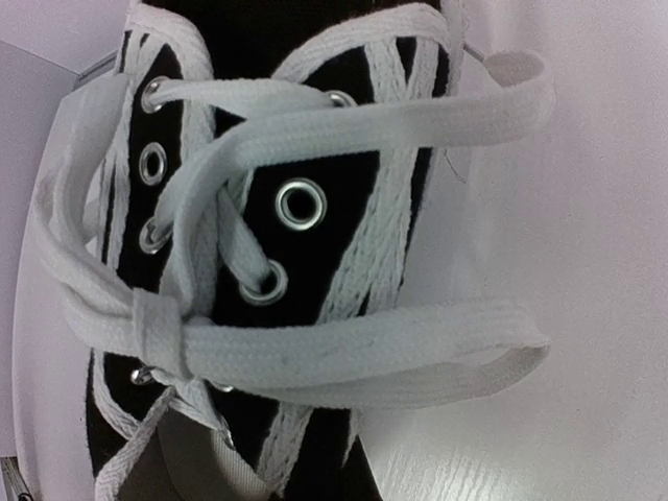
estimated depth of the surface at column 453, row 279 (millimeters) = 134
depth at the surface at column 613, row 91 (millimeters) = 107
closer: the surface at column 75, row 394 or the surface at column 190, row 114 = surface at column 190, row 114
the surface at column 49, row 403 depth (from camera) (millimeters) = 324
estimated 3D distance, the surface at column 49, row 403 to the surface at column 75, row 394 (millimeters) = 108
